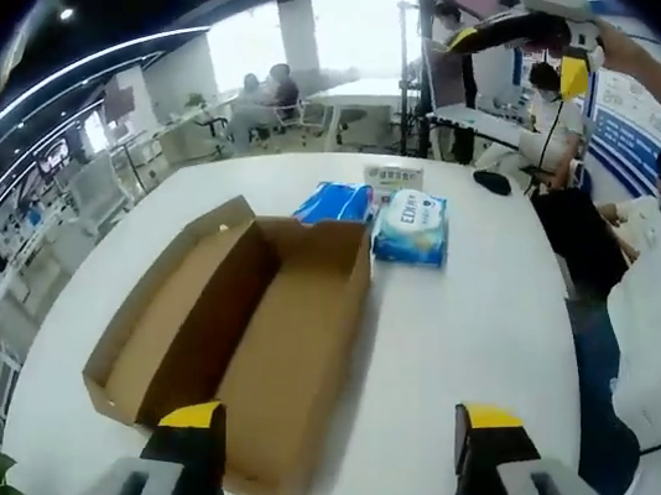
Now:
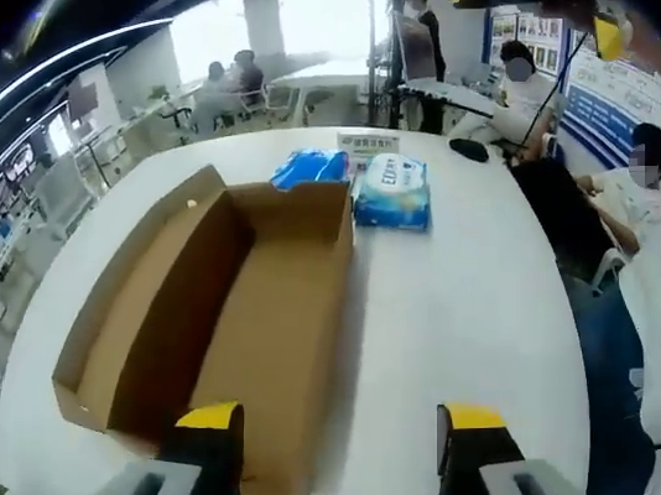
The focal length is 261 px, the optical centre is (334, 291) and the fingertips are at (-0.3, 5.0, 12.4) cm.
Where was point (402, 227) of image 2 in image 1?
[418, 264]
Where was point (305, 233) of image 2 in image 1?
[325, 265]
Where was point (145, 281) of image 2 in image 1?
[175, 299]
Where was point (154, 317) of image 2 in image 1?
[184, 332]
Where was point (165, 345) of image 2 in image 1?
[193, 357]
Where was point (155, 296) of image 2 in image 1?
[187, 314]
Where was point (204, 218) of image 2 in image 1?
[234, 247]
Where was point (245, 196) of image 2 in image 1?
[273, 228]
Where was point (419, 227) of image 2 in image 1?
[434, 264]
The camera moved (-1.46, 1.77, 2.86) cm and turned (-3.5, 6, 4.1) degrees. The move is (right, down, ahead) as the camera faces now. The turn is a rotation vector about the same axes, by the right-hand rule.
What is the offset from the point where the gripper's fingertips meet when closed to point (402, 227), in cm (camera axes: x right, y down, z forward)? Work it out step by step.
Match in image 1: (418, 264)
Lens distortion: too large to triangulate
Estimated depth ≈ 33.4 cm
Right of the camera ≈ 9.2 cm
Down from the camera ≈ -8.7 cm
From the fingertips = (right, down, depth) − fingertips = (9.2, -8.7, 33.4) − (-0.3, 5.0, 12.4) = (9.5, -13.7, 21.0) cm
Would closing now pinch that exact spot? no
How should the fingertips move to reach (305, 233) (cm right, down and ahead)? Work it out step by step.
Match in image 1: (325, 265)
Lens distortion: too large to triangulate
Estimated depth ≈ 32.1 cm
Right of the camera ≈ -3.7 cm
Down from the camera ≈ -7.4 cm
From the fingertips = (right, down, depth) − fingertips = (-3.7, -7.4, 32.1) − (-0.3, 5.0, 12.4) = (-3.4, -12.4, 19.7) cm
Would closing now pinch that exact spot? no
